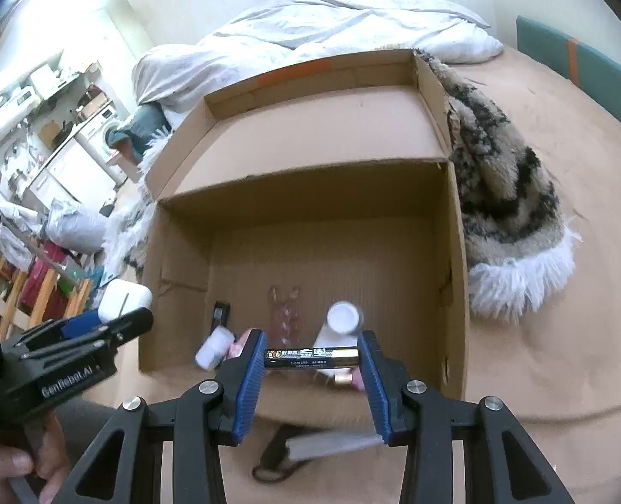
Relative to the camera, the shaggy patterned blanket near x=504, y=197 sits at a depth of 21.9 centimeters.
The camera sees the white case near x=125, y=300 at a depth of 16.3 centimeters.
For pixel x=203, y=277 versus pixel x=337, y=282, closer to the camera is pixel x=337, y=282.
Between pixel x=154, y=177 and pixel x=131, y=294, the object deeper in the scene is pixel x=154, y=177.
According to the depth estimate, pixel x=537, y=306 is 17.5 centimeters from the camera.
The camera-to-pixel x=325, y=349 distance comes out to 11.3 centimeters.
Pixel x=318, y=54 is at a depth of 66.3 centimeters.
